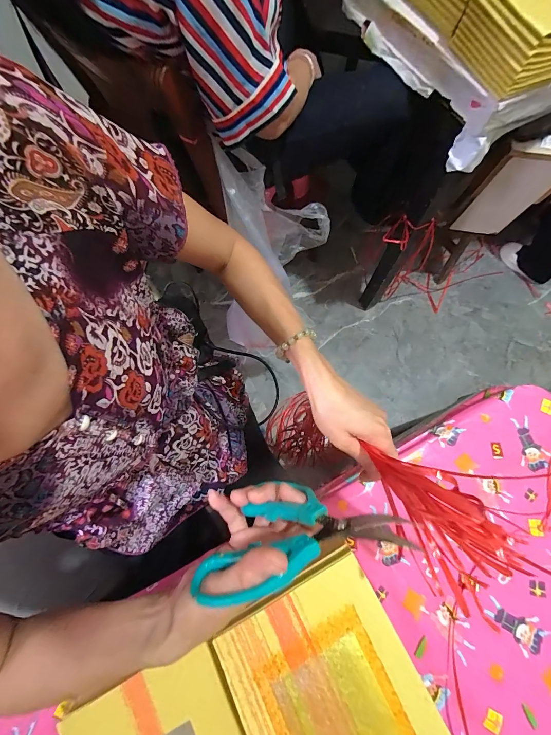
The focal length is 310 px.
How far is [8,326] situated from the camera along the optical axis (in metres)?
0.175

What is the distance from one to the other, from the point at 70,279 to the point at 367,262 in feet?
4.608

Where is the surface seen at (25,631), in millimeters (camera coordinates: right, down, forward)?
(-227, 241, 282)

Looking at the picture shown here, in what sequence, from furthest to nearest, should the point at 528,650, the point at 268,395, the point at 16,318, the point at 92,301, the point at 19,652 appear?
the point at 268,395 → the point at 528,650 → the point at 19,652 → the point at 92,301 → the point at 16,318

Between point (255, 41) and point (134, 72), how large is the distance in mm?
174

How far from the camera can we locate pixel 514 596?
1.312ft

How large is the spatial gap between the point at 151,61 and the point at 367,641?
73.2 cm

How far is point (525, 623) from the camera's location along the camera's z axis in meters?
0.392

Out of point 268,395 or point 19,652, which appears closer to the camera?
point 19,652

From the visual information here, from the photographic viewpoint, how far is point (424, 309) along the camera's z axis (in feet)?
4.263

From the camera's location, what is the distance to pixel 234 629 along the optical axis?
0.995 feet

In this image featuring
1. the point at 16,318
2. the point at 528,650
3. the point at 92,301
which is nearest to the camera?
the point at 16,318

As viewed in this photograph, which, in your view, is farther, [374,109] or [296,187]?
[296,187]

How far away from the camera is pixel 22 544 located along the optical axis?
759 mm

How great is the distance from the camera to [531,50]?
0.458m

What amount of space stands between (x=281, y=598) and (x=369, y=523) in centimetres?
17.3

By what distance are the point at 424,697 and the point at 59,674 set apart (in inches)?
12.81

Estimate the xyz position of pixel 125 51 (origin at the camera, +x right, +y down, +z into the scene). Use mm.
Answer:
(-200, -421, 412)

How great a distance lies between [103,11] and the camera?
37.5cm

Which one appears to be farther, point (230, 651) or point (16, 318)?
point (230, 651)

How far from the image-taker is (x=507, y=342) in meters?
1.255

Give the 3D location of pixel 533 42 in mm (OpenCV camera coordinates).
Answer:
(378, -477, 454)

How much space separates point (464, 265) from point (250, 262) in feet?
4.345
